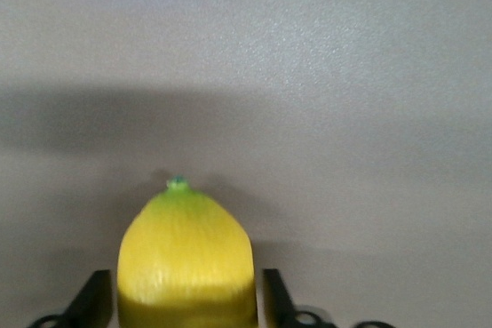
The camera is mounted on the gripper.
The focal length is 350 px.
Q1. Camera frame question: should the TCP go up or down to point at the lemon at pixel (186, 261)?
A1. Up

